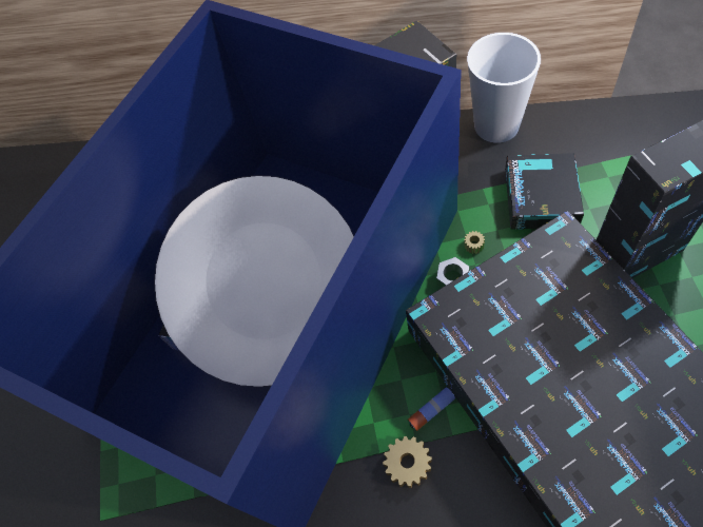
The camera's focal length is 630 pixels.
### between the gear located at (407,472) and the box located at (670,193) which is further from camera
the gear

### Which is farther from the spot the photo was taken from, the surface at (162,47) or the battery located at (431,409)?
the surface at (162,47)

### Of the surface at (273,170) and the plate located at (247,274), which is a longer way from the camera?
the surface at (273,170)

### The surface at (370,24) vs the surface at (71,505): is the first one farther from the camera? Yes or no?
yes

